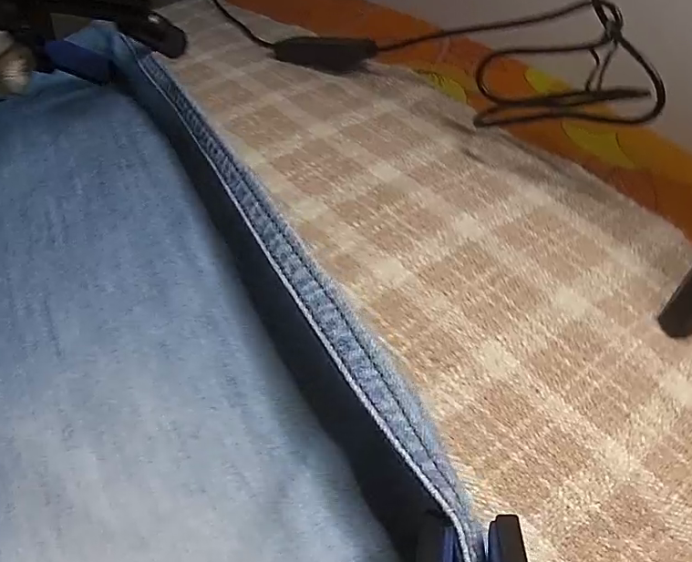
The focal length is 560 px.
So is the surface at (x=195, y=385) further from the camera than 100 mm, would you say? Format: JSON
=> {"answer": true}
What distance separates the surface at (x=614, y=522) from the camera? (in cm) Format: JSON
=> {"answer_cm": 12.6}
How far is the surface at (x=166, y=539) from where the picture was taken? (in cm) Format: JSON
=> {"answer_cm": 13.1}
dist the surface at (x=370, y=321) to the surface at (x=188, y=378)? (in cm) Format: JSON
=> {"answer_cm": 6.0}
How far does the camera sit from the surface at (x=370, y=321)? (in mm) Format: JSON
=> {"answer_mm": 179}
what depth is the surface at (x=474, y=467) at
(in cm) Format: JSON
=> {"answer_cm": 14.1}
